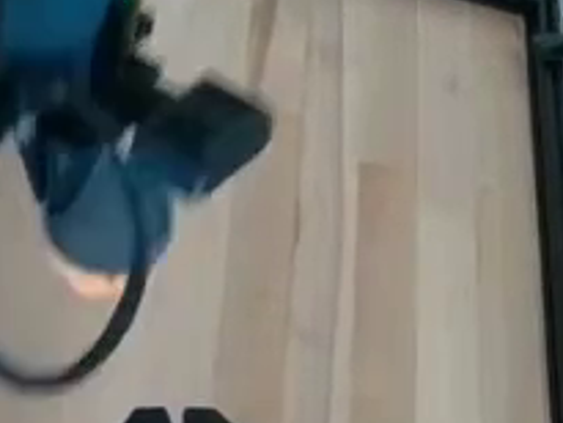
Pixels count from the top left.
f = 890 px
**Question:** Does the surface at (x=92, y=374) appear closer to the camera than the surface at (x=278, y=141) in this picture? Reply YES or NO.
**Answer:** YES

**Question:** Estimate the distance from the camera to the surface at (x=12, y=385). In mm, please.
**Answer:** Roughly 511 mm

**Question:** Let me know whether the surface at (x=314, y=309) is farther from the camera than 500 mm. Reply YES or NO.
**Answer:** YES

**Question:** Give the depth of the surface at (x=9, y=402) relative to the camera. In mm, please.
**Answer:** Roughly 519 mm

